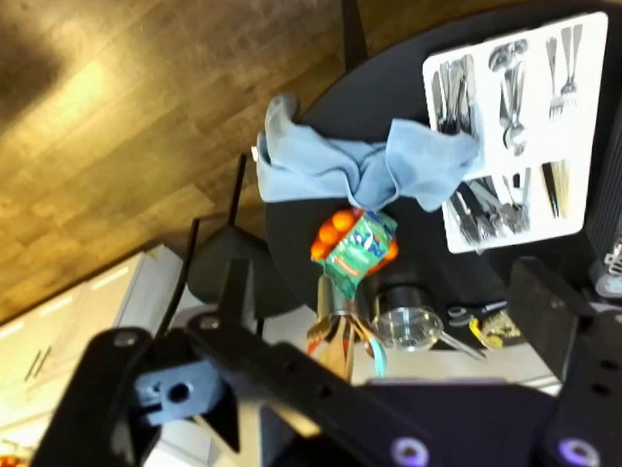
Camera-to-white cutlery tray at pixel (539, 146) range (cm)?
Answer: 64.1
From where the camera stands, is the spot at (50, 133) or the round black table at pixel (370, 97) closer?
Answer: round black table at pixel (370, 97)
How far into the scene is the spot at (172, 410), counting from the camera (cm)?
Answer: 11.3
